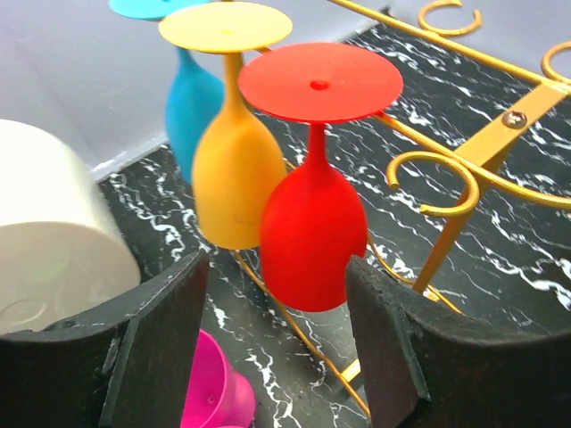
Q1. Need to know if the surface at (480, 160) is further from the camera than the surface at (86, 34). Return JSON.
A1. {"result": false}

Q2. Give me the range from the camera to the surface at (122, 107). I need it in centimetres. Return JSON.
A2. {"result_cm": 60.6}

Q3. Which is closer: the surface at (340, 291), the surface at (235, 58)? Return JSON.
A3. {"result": "surface at (235, 58)"}

